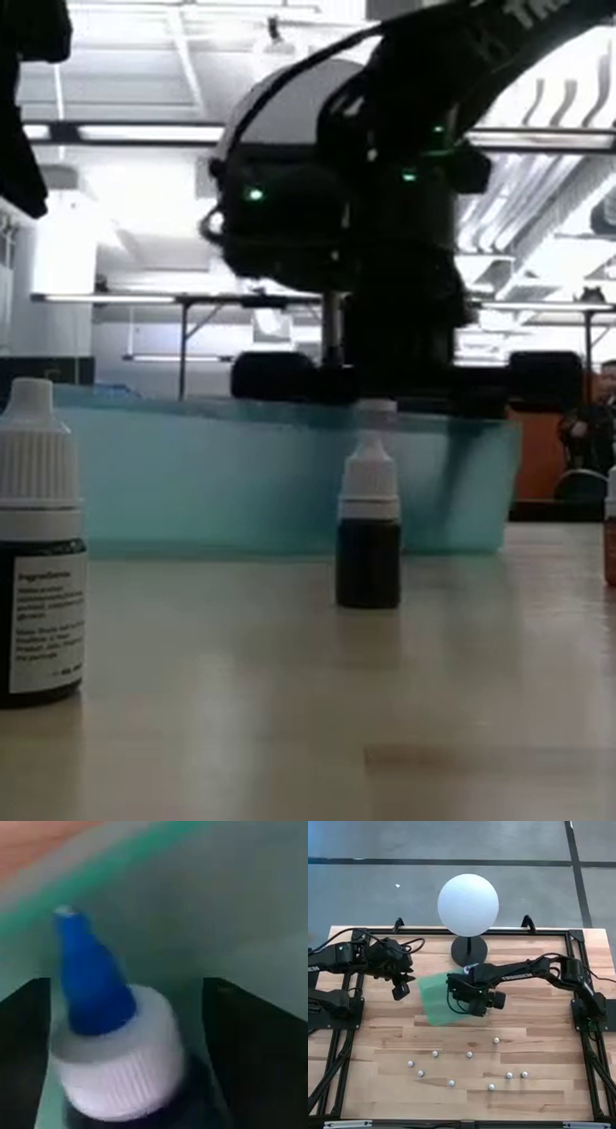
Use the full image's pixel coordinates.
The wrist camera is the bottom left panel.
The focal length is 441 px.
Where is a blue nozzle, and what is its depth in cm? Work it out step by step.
Position in the image: (81, 979)
Opposite edges: (80, 913), (106, 1031)
Span in pixels = √((106 − 80)² + (1031 − 913)²) = 121 px
True span ≈ 2.7 cm
Distance = focal length × true span / span in pixels = 441 × 2.7 / 121 = 9.8 cm
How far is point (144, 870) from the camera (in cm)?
10.3
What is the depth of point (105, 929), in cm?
10.7
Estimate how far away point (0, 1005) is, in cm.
8.8
